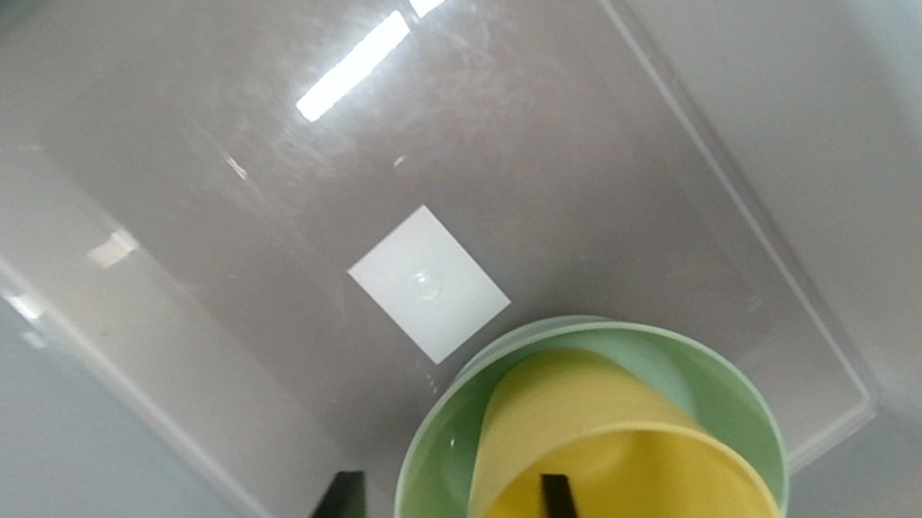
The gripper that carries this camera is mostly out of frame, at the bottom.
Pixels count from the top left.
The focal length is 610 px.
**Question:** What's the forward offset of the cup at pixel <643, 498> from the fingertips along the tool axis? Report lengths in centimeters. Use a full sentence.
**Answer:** Ignoring sideways offset, the cup at pixel <643, 498> is ahead of the fingertips along the gripper's axis by 3.4 cm.

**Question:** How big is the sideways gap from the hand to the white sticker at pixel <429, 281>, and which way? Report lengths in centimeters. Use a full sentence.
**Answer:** The side offset from the fingertips to the white sticker at pixel <429, 281> works out to 1.1 cm left.

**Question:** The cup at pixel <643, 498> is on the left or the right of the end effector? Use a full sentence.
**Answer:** Compared with the jaws, the cup at pixel <643, 498> is off to the right.

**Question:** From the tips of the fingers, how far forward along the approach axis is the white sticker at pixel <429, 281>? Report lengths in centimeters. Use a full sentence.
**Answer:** The forward offset of the white sticker at pixel <429, 281> from the gripper's fingertips along the approach axis is 5.0 cm.

